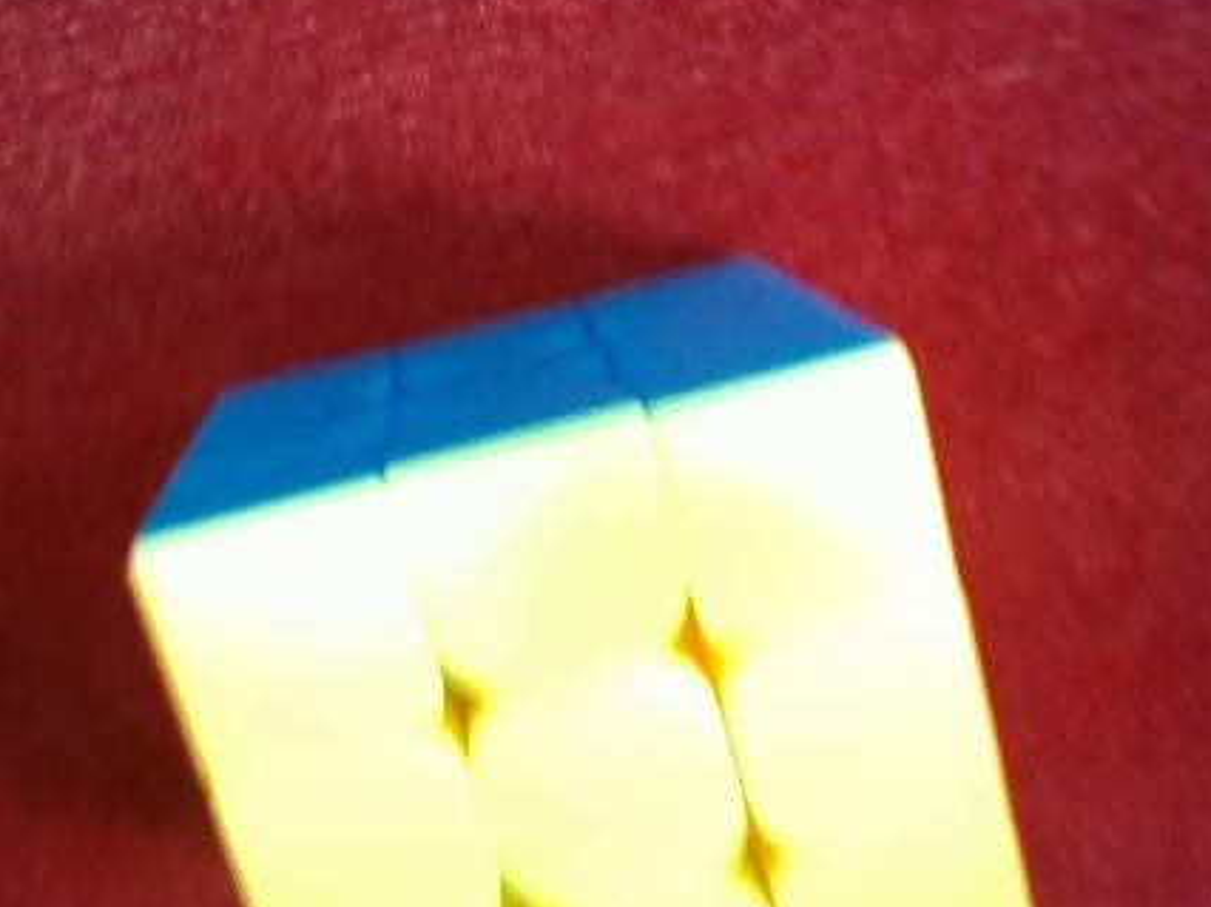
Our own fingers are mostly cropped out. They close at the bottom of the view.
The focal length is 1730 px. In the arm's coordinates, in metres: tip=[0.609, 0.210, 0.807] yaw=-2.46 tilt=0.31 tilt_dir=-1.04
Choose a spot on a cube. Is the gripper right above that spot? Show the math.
Cube: pixel (558, 618)
Going straight down, the gripper lands at: (553, 842)
Gap right in the picture: about 0.000 m
Gap up in the picture: about 0.016 m
Picture right, in the arm's axes = (cos(yaw), sin(yaw)) = (cos(-2.46), sin(-2.46)) = (-0.777, -0.630)
Picture up, in the arm's axes = (-sin(yaw), cos(yaw)) = (0.630, -0.777)
Move = gap right * picture right + gap up * picture up = 0.000 * (-0.777, -0.630) + 0.016 * (0.630, -0.777) = (0.010, -0.012) m
Goal = tip + move = (0.609, 0.210) + (0.010, -0.012) = (0.619, 0.198) m
Length of the move = sqrt(0.010^2 + (-0.012)^2) = 0.016 m
Lined up (within 0.02 m)? 0.016 < 0.02, so yes
